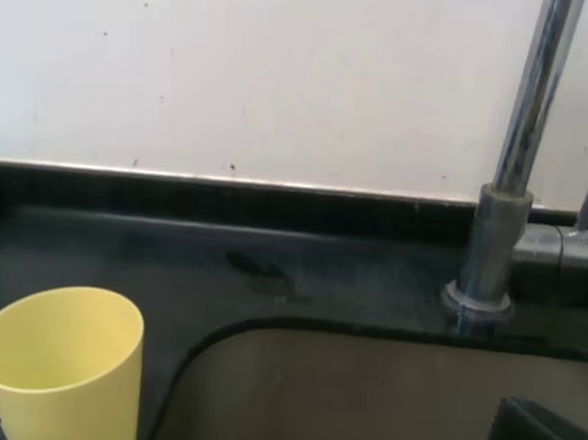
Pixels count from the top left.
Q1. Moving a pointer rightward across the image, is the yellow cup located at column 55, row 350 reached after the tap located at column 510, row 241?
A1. no

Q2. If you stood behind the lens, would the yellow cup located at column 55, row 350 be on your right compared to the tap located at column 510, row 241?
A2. no

